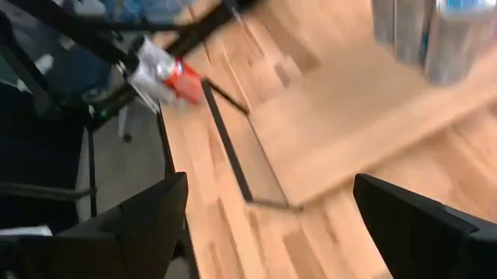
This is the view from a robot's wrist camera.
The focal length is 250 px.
<question>Do you need to move left to be aligned with the plank seen at (350, 116)? (yes/no)</question>
<answer>no</answer>
<question>Advance the TCP 0.2 metres along its approach direction: would it remain short of the plank seen at (350, 116)? (yes/no)</question>
<answer>yes</answer>
